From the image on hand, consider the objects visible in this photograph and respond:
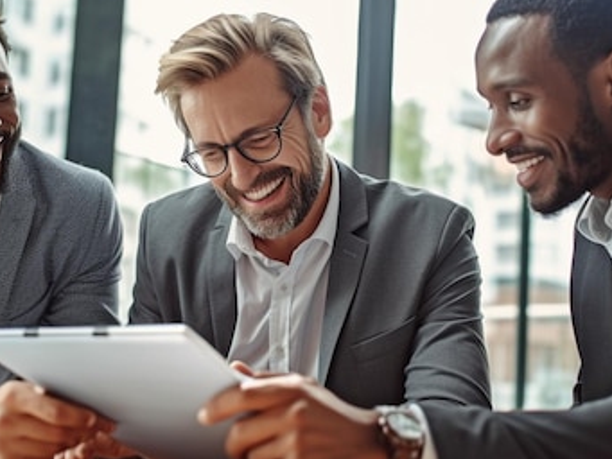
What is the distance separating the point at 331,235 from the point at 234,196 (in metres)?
0.19

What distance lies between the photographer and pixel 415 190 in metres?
2.43

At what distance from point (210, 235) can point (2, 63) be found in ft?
2.09

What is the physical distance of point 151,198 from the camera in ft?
12.0

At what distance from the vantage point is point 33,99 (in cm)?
367

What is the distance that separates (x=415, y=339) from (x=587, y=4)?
64cm

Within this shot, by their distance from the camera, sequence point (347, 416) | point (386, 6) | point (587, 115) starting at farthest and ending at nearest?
point (386, 6) > point (587, 115) > point (347, 416)

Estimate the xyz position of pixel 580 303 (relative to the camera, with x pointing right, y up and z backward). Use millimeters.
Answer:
(443, -120, -2090)

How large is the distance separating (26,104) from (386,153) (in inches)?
42.3

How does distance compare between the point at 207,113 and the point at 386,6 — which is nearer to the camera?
the point at 207,113

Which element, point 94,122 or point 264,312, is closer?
point 264,312

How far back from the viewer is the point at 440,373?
2091 millimetres

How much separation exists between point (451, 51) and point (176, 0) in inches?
32.6

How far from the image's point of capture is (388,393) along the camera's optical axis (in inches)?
87.7

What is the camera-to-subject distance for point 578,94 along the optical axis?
2112 millimetres

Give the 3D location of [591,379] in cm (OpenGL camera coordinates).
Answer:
(45, -24, -204)

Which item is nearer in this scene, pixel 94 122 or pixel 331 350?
pixel 331 350

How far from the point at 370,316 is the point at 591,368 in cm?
39

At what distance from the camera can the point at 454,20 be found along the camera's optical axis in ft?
12.3

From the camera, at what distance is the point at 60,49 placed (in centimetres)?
367

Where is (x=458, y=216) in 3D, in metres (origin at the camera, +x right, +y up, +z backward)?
(0.28, 0.02, -2.33)

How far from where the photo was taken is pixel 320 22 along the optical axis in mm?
3649

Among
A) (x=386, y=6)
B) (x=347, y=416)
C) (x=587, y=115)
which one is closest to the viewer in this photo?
(x=347, y=416)
